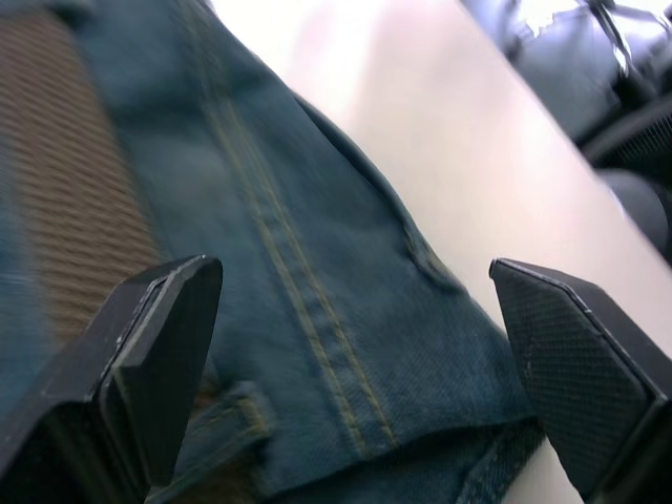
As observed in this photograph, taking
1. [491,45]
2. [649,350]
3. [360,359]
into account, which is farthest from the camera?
[491,45]

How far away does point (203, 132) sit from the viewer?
0.169 m

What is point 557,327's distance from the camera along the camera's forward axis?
7.5cm

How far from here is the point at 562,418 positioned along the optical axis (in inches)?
2.89

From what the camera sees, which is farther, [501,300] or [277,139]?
[277,139]

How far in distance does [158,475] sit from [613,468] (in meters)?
0.071

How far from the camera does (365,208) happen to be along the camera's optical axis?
160 mm

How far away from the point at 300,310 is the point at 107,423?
0.249 feet

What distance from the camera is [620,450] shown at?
2.37 inches

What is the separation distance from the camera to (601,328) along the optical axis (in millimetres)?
65

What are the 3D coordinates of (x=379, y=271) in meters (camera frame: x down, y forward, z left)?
(0.007, 0.142, -0.015)

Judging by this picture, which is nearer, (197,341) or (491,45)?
(197,341)

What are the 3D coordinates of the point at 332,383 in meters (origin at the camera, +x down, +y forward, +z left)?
(0.037, 0.115, 0.001)

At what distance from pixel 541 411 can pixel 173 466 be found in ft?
0.229

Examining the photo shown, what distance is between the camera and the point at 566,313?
72 mm

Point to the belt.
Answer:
[62,190]

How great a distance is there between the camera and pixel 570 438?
0.071 m

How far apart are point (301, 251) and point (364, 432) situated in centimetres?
6.1
